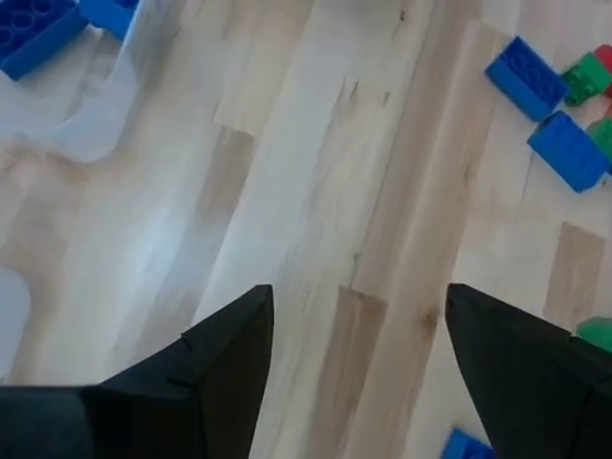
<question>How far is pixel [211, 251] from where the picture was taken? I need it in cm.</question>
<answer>Estimated at 29.4 cm.</answer>
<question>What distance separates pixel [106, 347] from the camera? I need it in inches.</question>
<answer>About 10.8 in from the camera.</answer>
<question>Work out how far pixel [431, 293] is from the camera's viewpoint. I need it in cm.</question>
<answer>Depth: 31.6 cm.</answer>
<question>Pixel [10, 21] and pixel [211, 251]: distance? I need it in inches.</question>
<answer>Estimated: 7.6 in.</answer>
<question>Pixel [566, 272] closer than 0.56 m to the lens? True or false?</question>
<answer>True</answer>
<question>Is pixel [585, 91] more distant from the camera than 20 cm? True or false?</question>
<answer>True</answer>
